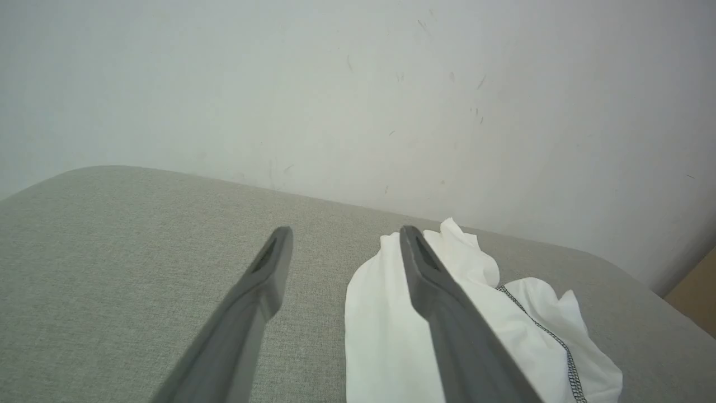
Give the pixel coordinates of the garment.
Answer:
(386, 336)

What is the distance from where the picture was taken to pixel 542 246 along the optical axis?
0.527 m

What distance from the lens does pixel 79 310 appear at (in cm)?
19.7

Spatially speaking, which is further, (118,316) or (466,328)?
(118,316)

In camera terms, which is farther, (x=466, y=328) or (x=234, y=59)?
(x=234, y=59)

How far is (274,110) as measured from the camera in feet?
1.759

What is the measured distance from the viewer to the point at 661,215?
0.717 metres

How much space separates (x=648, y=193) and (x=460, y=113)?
1.907ft

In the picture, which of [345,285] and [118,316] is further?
[345,285]

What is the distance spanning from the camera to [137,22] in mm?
452

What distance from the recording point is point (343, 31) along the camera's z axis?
18.99 inches

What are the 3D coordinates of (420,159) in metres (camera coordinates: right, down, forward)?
(0.141, -0.079, 0.602)

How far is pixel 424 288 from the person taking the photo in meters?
0.079

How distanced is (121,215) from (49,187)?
14.2cm

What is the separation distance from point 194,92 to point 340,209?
1.170 feet

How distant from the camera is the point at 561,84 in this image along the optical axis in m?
0.546

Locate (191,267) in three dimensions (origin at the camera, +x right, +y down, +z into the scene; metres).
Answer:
(-0.154, 0.067, 0.258)

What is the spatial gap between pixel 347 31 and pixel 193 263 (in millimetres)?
441
